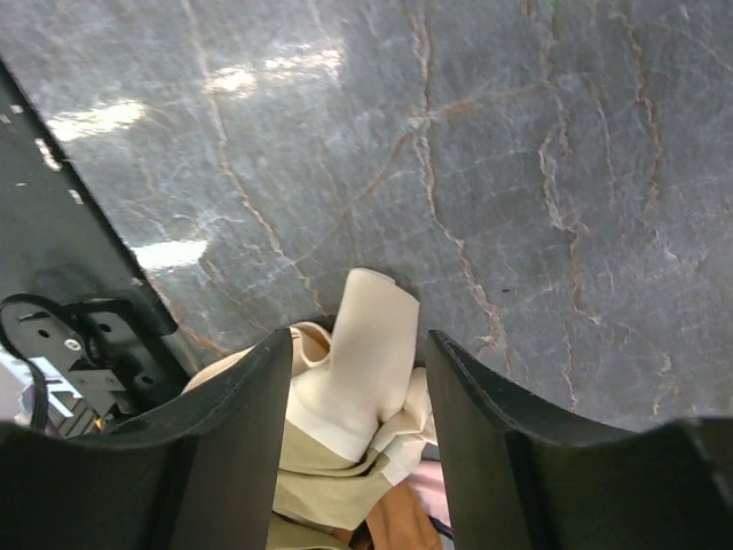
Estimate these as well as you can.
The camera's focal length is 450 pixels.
What's the range from the camera to the surface at (630,144) (millimetres)? Just the number.
140
The surface at (276,166) or the surface at (546,397): which one is nearer the camera?
surface at (276,166)
From the camera's point of view, is the surface at (409,423) more than 400 mm away?
No.
How much distance separates the camera from the surface at (384,94) (millimetres)? Just the number.
142
Would you say the surface at (301,152) or the surface at (678,375) is farther from the camera?
surface at (678,375)
dist the surface at (678,375) to the surface at (301,152) (millimetres)? Just the number.
190
What's the 3D distance the surface at (276,166) to the surface at (384,94) (millimetres)? Just the number.
47
